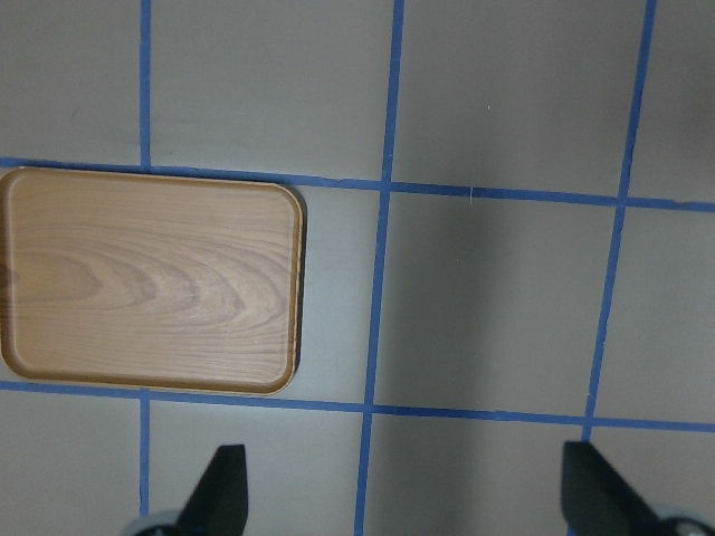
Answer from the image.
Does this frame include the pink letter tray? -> No
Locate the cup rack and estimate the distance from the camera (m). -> No cup rack in this image
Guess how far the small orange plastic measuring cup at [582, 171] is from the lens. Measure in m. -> Can't see any small orange plastic measuring cup
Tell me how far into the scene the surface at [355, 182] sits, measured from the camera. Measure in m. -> 0.522 m
